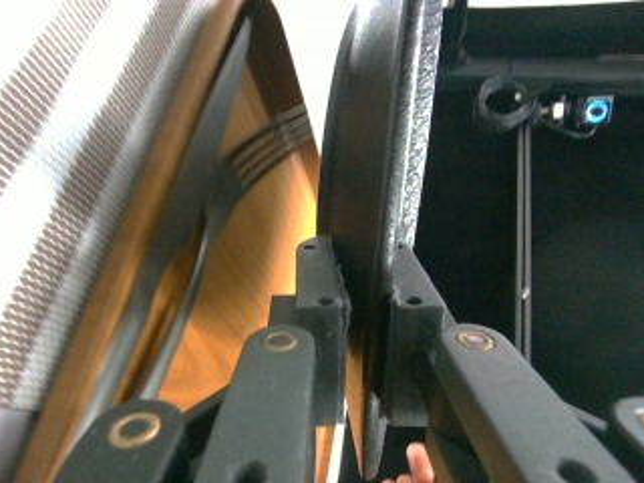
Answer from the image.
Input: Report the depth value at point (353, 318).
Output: approximately 3.8 inches
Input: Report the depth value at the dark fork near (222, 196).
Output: approximately 6.7 inches
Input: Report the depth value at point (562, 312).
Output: approximately 44.4 inches
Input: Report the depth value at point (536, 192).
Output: approximately 51.3 inches
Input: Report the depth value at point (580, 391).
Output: approximately 41.6 inches
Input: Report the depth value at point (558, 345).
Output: approximately 43.2 inches
